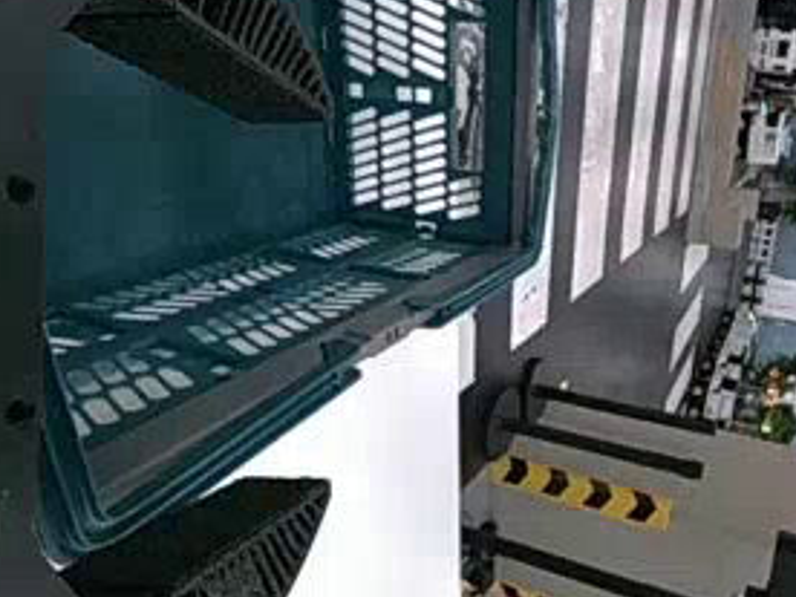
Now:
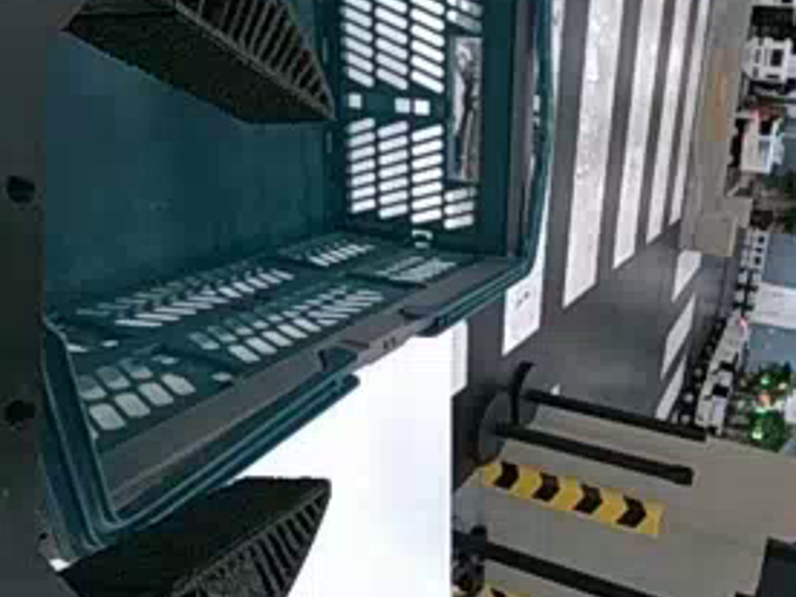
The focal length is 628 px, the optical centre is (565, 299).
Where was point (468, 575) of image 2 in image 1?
[478, 570]
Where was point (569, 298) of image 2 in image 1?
[576, 292]
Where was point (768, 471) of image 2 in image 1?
[778, 465]
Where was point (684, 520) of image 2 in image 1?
[694, 514]
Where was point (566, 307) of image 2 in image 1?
[573, 301]
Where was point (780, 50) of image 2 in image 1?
[786, 41]
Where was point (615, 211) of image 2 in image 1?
[622, 204]
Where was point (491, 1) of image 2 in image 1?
out of view
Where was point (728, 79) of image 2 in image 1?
[734, 70]
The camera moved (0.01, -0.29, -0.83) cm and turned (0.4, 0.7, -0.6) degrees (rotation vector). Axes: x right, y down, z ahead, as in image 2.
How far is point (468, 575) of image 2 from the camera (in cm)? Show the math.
Same point in image 1: (478, 570)
Lens distortion: small
With the camera's turn undone = (478, 570) rotated by (-0.4, -0.7, 0.6) degrees = (467, 575)
Parallax in x = 467 - 468 = -1 px, too small to triangulate
Depth ≈ 269.4 cm
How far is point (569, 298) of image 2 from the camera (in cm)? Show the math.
Same point in image 1: (576, 292)
Lens distortion: small
With the camera's turn undone = (576, 292) rotated by (-0.4, -0.7, 0.6) degrees = (568, 296)
Parallax in y = 296 - 298 = -2 px, too small to triangulate
Depth ≈ 346.7 cm
